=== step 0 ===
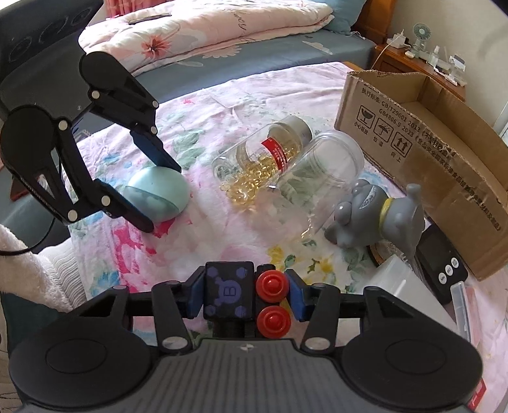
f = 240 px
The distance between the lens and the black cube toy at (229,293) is 0.123 meters.
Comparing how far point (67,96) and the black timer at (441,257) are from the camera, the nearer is point (67,96).
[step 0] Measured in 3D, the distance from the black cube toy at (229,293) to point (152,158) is 0.142 meters.
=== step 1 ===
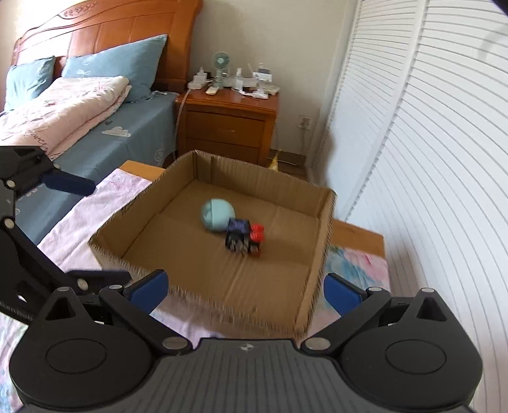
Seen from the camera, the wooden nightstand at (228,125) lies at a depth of 1.080 meters.
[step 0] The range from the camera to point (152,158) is 0.201 meters.
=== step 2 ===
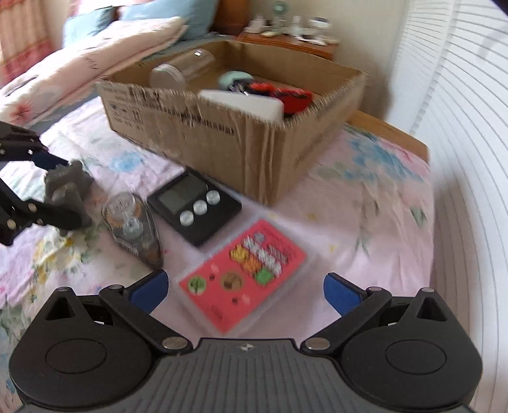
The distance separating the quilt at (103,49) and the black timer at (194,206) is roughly 0.881 meters.
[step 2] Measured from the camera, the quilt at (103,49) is 0.620 meters away.
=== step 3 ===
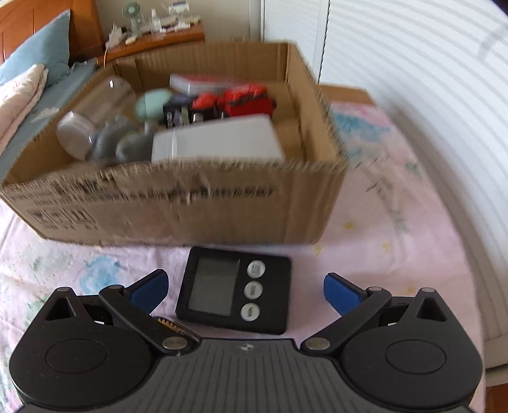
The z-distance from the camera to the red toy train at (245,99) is 0.199 meters.
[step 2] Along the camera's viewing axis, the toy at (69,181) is 0.167 meters out.
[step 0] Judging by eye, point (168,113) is 0.284 meters from the camera.
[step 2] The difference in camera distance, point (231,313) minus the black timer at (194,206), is -0.052 meters.
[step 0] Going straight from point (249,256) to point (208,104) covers 0.217 meters.
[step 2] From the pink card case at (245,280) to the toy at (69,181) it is 0.173 meters.
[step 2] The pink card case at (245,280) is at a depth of 0.147 meters.
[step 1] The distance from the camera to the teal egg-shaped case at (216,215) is 0.342 meters.
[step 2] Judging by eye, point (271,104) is 0.203 meters from the camera.
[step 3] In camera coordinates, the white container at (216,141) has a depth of 0.149 meters.
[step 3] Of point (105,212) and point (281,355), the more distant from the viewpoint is point (105,212).
